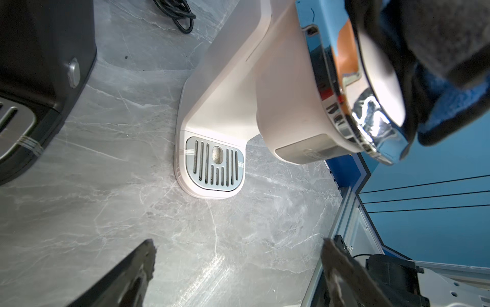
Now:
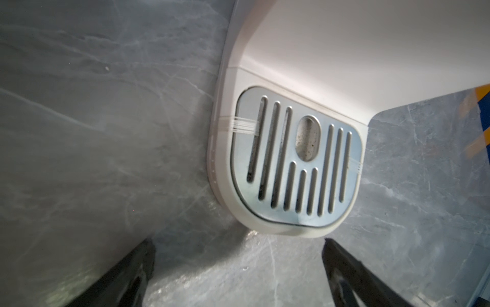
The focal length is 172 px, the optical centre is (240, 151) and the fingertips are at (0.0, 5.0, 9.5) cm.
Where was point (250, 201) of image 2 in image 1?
[196, 180]
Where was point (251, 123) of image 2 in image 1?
[192, 151]
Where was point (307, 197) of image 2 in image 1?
[220, 178]
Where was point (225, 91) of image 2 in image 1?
[180, 139]
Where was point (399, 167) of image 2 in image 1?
[272, 167]
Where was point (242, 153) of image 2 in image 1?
[190, 162]
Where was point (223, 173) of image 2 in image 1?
[183, 171]
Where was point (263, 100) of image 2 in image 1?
[196, 141]
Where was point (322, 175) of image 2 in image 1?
[226, 169]
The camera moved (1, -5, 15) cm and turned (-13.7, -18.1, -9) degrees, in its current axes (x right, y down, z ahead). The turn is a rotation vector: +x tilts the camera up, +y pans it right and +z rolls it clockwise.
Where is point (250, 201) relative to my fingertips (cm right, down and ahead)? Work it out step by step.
Match in image 1: (196, 180)
Lens distortion: small
Corrected for the turn = (196, 180) rotated by (13.7, 18.1, 9) degrees = (251, 135)
Shift in y = 135 - 201 = -66 px
Pixels from centre = 135 - 151 = -16 px
Depth = (focal length * move down - pixels from centre * move ahead) / shift = (172 * (-5) - (-16) * 15) / (-66) = (-860 - (-240)) / (-66) = -620 / (-66) = 9.4 cm
Right of the camera = (x - centre x) * depth / focal length = (250 - 240) * 9.4 / 172 = 0.5 cm
Down from the camera = (y - centre y) * depth / focal length = (201 - 151) * 9.4 / 172 = 2.7 cm
Offset = (right, down, depth) - fingertips = (0.5, 2.7, 9.4) - (0.0, 5.0, 9.5) = (0.5, -2.3, -0.1) cm
Would closing now pinch that exact spot? no
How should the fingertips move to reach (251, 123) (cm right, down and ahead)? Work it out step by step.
Match in image 1: (192, 151)
Lens distortion: small, but non-square pixels can throw off triangulation
Estimated depth ≈ 9.9 cm
Right of the camera = (x - centre x) * depth / focal length = (251 - 240) * 9.9 / 172 = 0.6 cm
Down from the camera = (y - centre y) * depth / focal length = (123 - 151) * 9.9 / 172 = -1.6 cm
Offset = (right, down, depth) - fingertips = (0.6, -1.6, 9.9) - (0.0, 5.0, 9.5) = (0.6, -6.6, 0.4) cm
Would closing now pinch that exact spot? no
